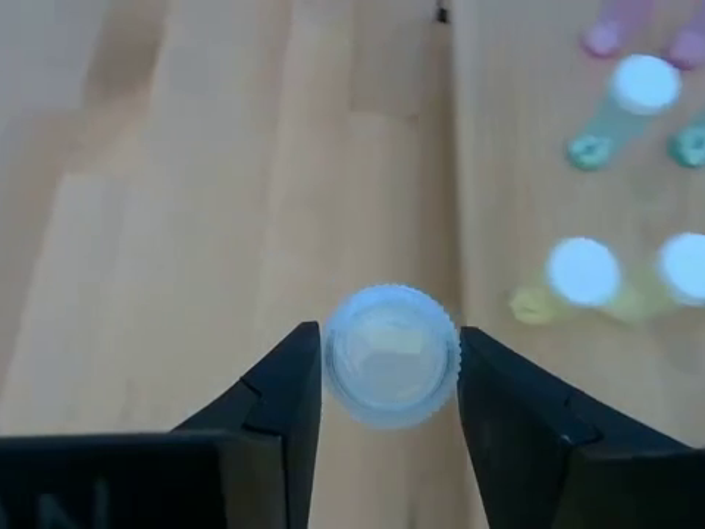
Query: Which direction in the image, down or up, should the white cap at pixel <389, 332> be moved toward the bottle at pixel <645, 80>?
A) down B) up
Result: B
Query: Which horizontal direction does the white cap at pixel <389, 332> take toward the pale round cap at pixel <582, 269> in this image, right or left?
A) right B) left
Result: A
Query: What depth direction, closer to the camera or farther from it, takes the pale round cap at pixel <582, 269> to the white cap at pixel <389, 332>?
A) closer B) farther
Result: A
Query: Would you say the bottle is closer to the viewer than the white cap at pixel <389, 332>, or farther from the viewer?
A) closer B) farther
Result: B
